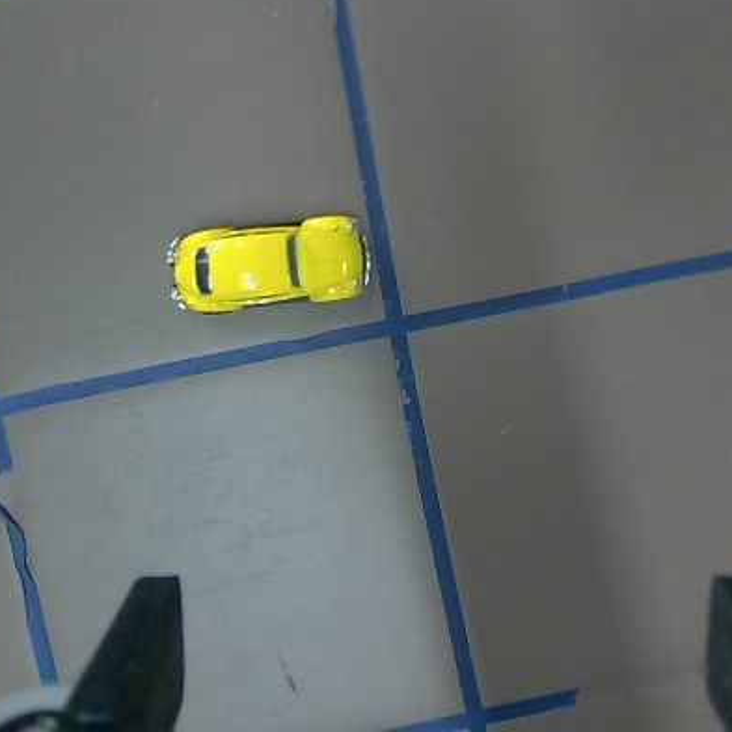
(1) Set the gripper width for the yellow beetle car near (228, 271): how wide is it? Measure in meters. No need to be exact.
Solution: Approx. 0.04 meters.
